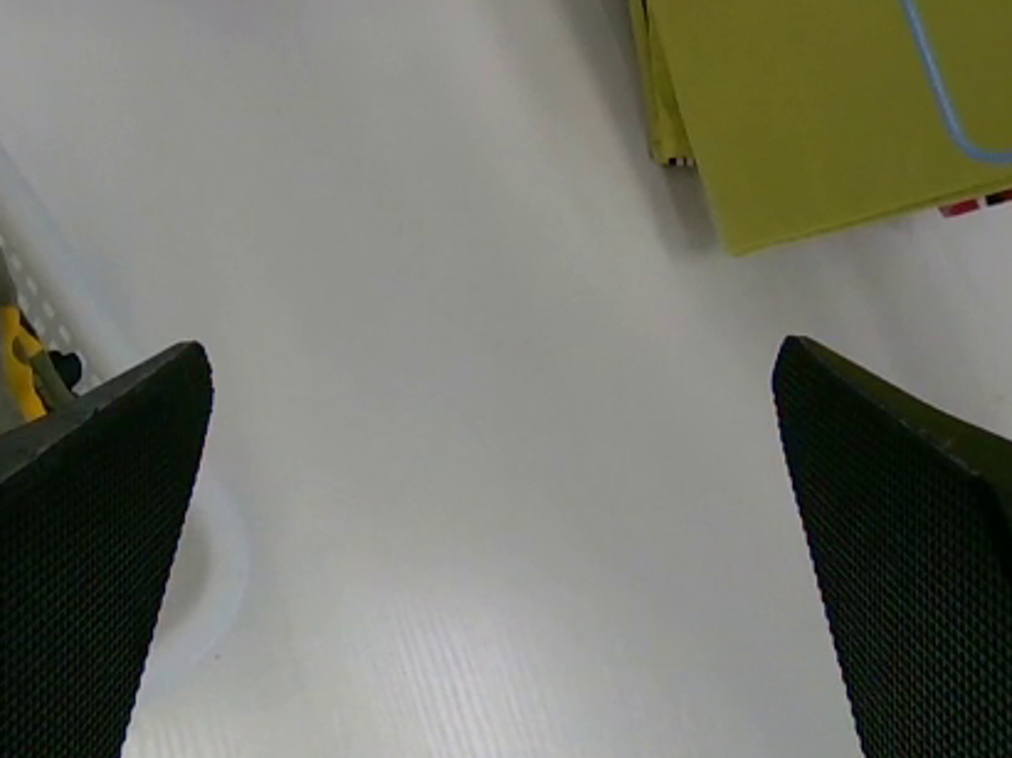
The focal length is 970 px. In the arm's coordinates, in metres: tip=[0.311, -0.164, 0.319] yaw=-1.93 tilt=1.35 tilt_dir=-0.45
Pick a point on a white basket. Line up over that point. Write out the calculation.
White basket: pixel (208, 581)
Where the gripper would land: (252, 546)
Error right in the picture ≈ -0.013 m
Error up in the picture ≈ -0.013 m
Picture right, in the arm's axes = (cos(yaw), sin(yaw)) = (cos(-1.93), sin(-1.93)) = (-0.352, -0.936)
Picture up, in the arm's axes = (-sin(yaw), cos(yaw)) = (0.936, -0.352)
Move = error right × picture right + error up × picture up = -0.013 × (-0.352, -0.936) + (-0.013) × (0.936, -0.352) = (-0.008, 0.017) m
Target = tip + move = (0.311, -0.164) + (-0.008, 0.017) = (0.303, -0.147) m
Distance to move = √((-0.008)² + 0.017²) = 0.019 m
Lined up already (within 0.02 m)? 0.019 < 0.02, so yes
